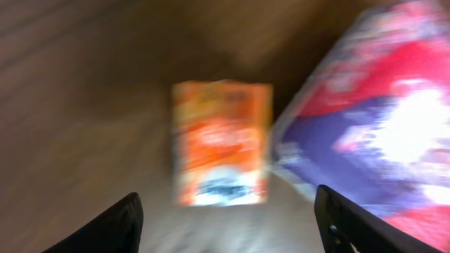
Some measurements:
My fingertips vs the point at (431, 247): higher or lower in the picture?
higher
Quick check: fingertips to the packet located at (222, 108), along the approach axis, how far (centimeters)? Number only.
5.6
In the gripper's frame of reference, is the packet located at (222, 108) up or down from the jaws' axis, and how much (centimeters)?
up by 2.4
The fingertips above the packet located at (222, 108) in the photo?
no
